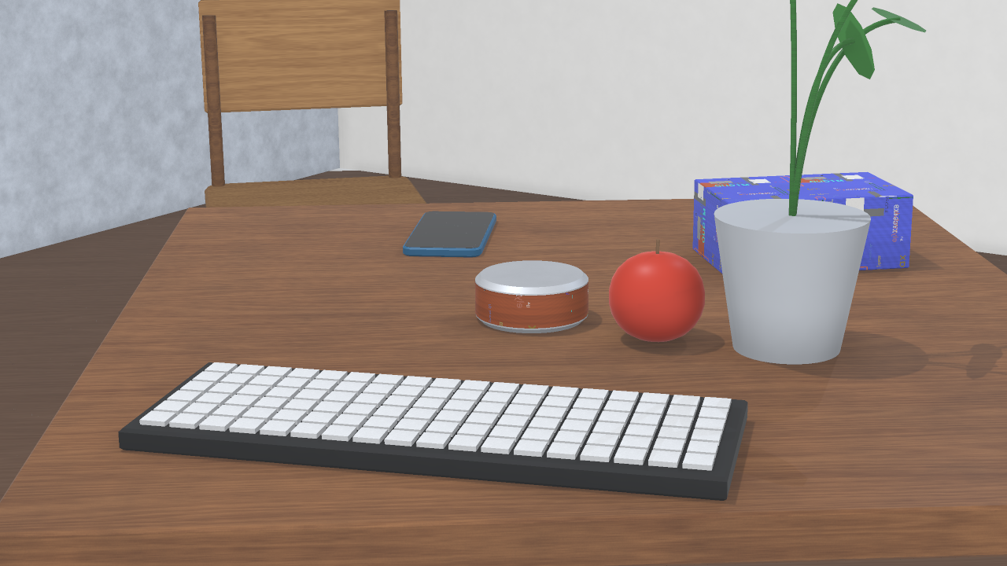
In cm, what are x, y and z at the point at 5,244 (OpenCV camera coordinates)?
(-145.9, -11.4, 465.6)

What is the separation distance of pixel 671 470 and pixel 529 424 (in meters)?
0.100

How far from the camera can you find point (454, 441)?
905 millimetres

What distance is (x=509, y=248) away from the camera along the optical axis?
4.606 ft

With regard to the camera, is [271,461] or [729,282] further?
[729,282]

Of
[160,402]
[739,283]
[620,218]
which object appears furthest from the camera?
[620,218]

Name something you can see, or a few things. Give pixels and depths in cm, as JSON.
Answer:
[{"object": "keyboard", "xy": [450, 429], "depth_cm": 92.3}, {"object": "phone", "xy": [450, 234], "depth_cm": 142.1}]

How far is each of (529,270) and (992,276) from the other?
1.301 ft

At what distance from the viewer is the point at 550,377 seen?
1064 mm

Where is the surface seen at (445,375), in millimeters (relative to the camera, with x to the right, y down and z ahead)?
(-39, 62, 1071)

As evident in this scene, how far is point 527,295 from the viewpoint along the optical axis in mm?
1149

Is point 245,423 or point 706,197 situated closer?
point 245,423

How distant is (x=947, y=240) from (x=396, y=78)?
2.109 metres

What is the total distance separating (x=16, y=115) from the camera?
4.623 meters

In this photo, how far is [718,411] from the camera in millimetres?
950

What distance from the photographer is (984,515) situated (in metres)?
0.854

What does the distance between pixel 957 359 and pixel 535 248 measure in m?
0.428

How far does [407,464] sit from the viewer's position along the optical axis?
0.899m
